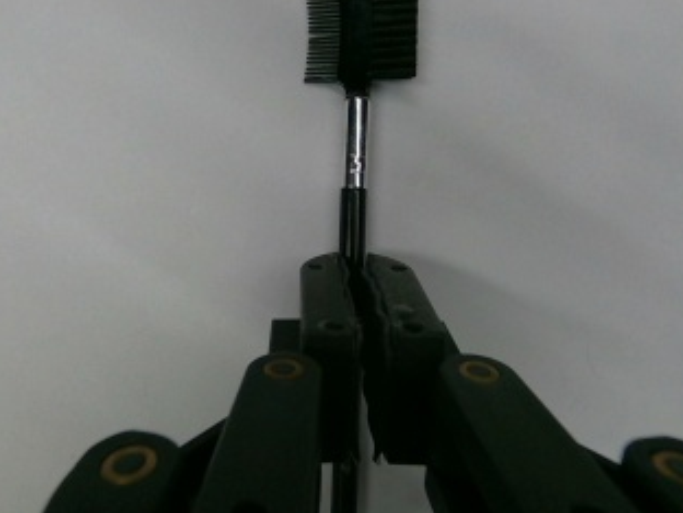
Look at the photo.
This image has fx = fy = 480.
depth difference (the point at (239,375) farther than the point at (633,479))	5.3 cm.
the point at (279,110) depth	10.7 cm.
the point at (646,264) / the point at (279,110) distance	9.0 cm.
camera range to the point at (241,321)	10.7 cm.
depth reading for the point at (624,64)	11.2 cm.
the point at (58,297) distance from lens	10.4 cm.
